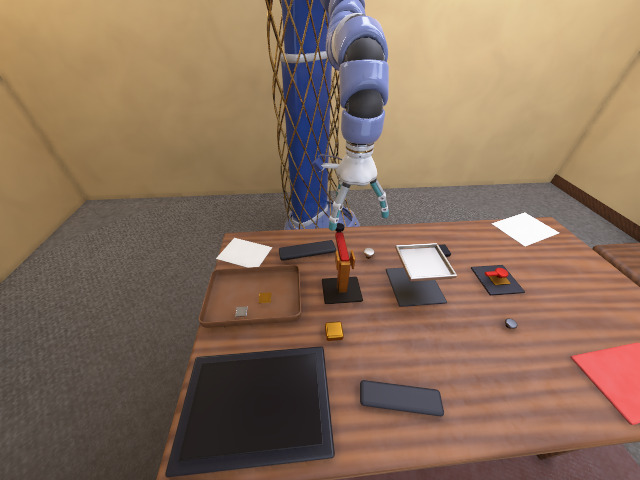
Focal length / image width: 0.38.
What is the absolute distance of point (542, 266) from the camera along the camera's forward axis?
84.3cm

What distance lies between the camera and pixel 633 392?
22.03 inches

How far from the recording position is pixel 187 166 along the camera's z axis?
7.591ft

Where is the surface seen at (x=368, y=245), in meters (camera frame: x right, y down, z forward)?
(0.170, 0.019, 0.907)

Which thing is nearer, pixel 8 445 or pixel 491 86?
pixel 8 445

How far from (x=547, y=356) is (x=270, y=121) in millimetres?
2175

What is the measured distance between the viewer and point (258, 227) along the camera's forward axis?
217.0cm

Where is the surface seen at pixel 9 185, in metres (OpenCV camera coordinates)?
(-2.143, -0.376, 1.791)

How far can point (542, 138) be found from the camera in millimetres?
2450

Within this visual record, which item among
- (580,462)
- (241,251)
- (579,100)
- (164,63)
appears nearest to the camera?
(241,251)

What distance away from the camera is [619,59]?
2.058 m

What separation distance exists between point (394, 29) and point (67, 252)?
285.4 centimetres

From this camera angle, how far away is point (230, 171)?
2.382 metres

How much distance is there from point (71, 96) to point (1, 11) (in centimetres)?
47.9

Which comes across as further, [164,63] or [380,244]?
[164,63]

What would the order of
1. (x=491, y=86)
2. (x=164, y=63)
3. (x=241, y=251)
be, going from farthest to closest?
(x=491, y=86) > (x=164, y=63) > (x=241, y=251)

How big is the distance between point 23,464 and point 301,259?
55.74 inches

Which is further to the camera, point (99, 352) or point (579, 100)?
point (579, 100)

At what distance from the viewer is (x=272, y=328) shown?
669mm

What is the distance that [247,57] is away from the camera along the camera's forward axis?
1.829 metres

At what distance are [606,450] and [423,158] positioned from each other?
2173 mm

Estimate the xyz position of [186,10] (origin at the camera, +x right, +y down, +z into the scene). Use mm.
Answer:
(-844, -1451, 1640)

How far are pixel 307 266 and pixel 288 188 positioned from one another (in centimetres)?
184.4
